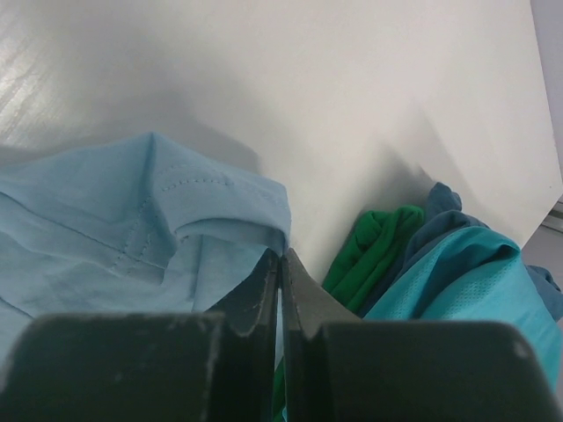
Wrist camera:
Which sits closer to the camera, the blue cloth at <177, 221> or the surface at <346, 222>, in this frame? Tell me briefly. -> The blue cloth at <177, 221> is nearer.
Which one is more distant from the lens: the surface at <376, 340> or the surface at <487, 251>? Tell me briefly. -> My answer is the surface at <487, 251>.
I'm trying to tell which is farther from the camera, the surface at <296, 275> or the surface at <541, 69>. Tell me briefly. -> That's the surface at <541, 69>.
Tell me how far into the scene the surface at <123, 267> sits, measured from the camera. Answer in cm. Tell me briefly. -> It's about 14.1 cm away.
The surface at <273, 65> is how far from the camera, in cm? Tell me briefly. -> It's about 15.3 cm away.
